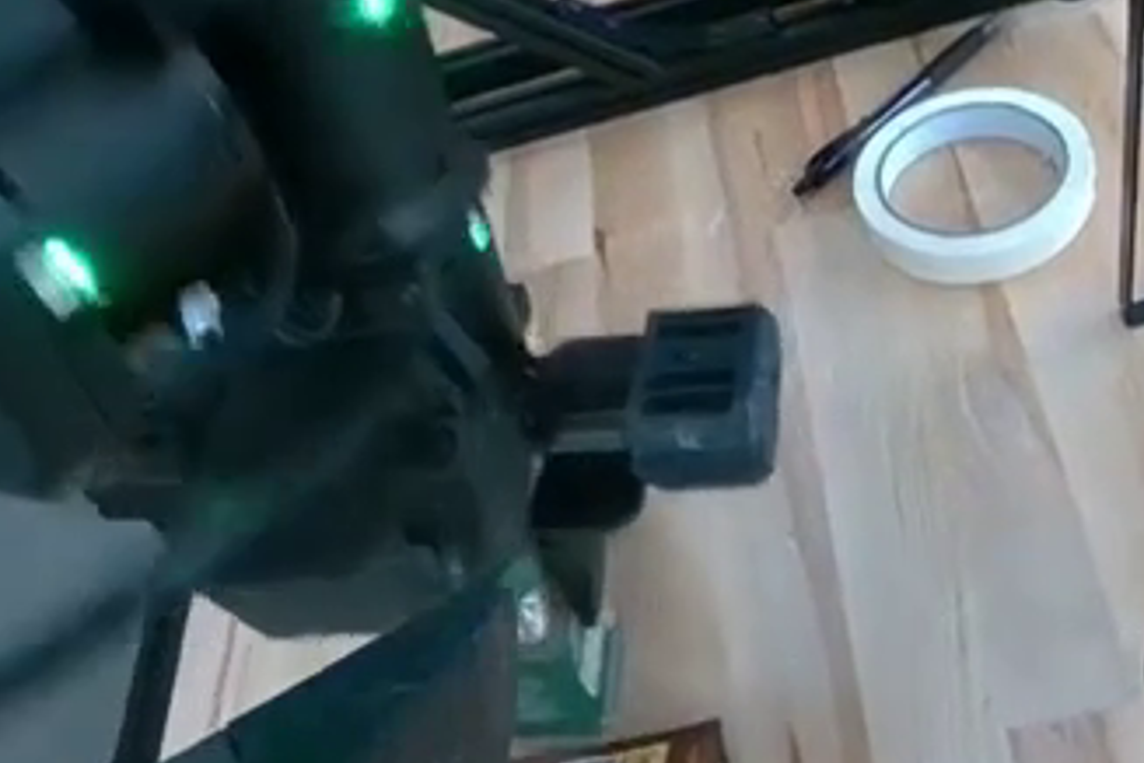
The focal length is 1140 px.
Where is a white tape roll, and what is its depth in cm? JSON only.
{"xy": [981, 113], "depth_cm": 51.1}
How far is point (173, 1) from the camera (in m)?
0.186
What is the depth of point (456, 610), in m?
0.098
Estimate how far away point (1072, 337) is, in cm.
44.5
